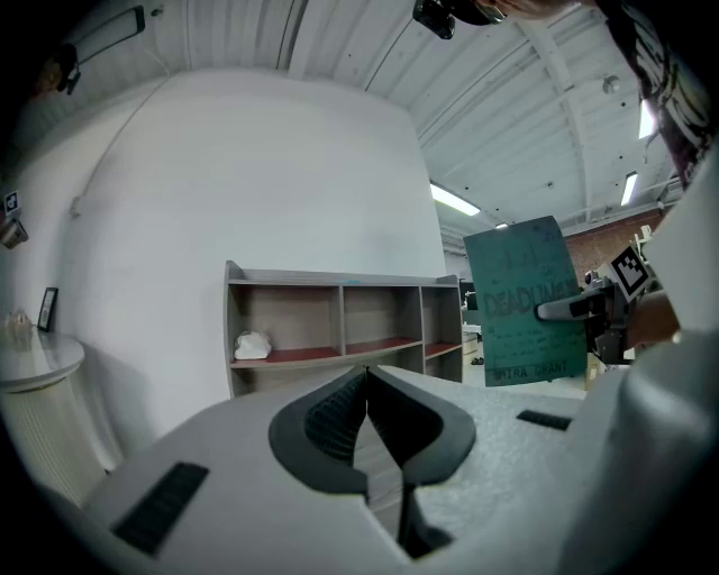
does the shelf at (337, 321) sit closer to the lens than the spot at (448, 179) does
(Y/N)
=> Y
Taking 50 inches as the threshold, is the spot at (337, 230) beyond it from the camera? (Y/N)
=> N
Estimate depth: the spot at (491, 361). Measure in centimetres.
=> 21.4 centimetres
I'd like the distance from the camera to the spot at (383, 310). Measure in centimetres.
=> 69.2 centimetres
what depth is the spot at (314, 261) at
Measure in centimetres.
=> 59.0 centimetres
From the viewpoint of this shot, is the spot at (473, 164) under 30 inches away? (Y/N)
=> N
